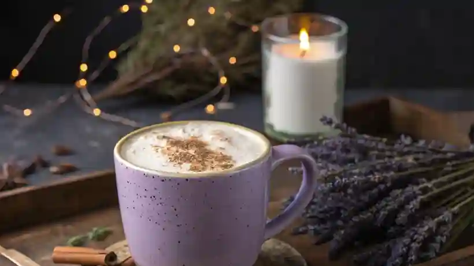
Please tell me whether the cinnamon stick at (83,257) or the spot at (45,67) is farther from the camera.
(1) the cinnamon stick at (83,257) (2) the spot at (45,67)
(2)
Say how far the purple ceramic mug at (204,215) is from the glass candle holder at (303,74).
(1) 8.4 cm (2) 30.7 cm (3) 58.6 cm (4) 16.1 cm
(2)
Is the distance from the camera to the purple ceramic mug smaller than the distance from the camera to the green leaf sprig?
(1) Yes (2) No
(1)
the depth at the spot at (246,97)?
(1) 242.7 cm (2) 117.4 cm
(2)
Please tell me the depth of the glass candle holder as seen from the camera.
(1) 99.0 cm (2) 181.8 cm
(1)
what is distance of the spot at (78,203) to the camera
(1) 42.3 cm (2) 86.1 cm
(2)
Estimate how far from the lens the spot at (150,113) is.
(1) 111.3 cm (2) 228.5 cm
(1)
